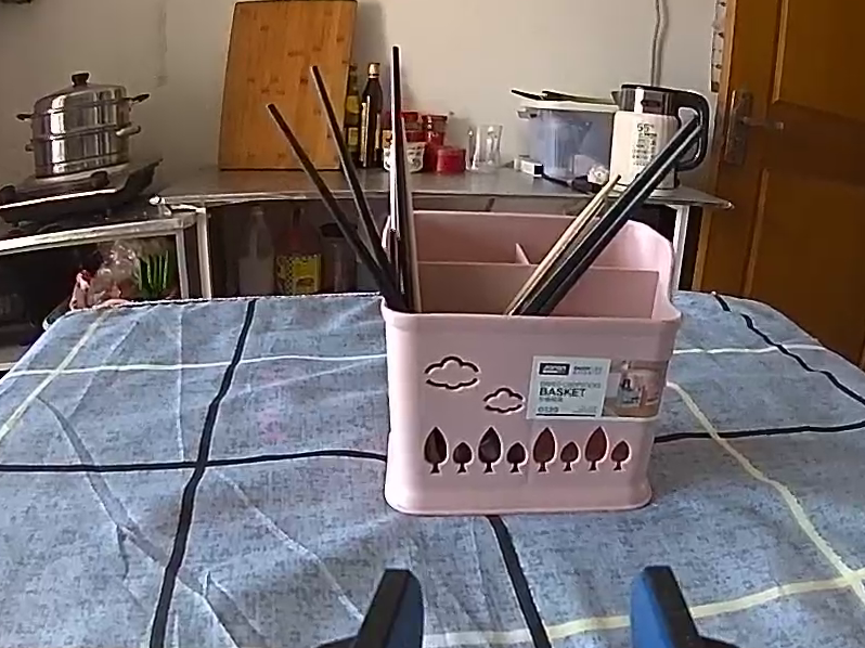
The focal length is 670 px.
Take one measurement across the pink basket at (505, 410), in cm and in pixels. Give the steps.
Real size ≈ 16.9 cm
Opposite edges: (532, 215), (532, 510)
Apparent size = 510 − 215 = 295 px
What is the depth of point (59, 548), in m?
0.27
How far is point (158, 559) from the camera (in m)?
0.28
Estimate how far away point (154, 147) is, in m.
1.39
